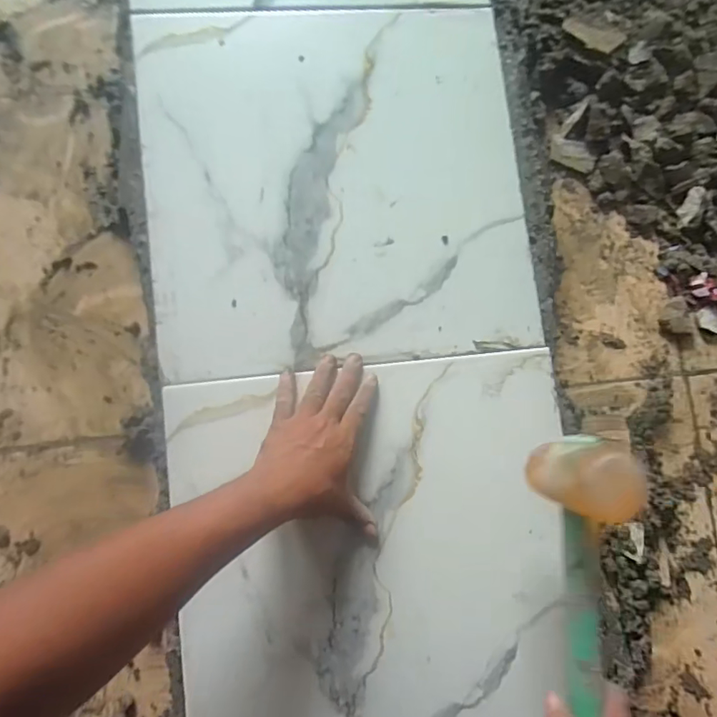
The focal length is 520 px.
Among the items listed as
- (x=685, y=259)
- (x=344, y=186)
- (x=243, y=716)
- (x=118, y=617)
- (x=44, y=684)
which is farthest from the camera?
(x=685, y=259)

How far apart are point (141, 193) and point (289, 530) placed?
1.230ft

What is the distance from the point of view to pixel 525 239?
0.58m

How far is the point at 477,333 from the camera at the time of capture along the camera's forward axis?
1.806 ft

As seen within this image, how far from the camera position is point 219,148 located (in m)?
0.57

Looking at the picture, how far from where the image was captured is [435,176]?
0.58 m

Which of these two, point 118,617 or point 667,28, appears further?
point 667,28

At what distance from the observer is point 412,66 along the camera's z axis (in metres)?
0.60

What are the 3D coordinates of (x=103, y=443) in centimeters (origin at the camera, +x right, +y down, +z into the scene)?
(-27.2, 9.3, 56.6)

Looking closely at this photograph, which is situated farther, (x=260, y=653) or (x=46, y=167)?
(x=46, y=167)

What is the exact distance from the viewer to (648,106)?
0.67m

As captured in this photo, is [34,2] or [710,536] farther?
[34,2]

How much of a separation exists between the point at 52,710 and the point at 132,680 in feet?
1.03

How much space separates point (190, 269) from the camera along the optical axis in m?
0.54

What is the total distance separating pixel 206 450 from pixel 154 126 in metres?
0.34

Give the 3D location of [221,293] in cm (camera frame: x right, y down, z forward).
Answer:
(-13.7, -6.4, 53.9)

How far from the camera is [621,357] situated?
0.62 meters

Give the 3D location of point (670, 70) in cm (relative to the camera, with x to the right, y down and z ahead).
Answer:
(39.2, -35.8, 66.6)

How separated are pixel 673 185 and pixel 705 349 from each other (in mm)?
212

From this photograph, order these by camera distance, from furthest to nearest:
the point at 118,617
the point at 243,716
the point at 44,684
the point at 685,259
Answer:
the point at 685,259 > the point at 243,716 > the point at 118,617 > the point at 44,684

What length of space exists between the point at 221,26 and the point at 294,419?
1.436 feet

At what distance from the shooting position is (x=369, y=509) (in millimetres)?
499

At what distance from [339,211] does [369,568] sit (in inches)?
14.41
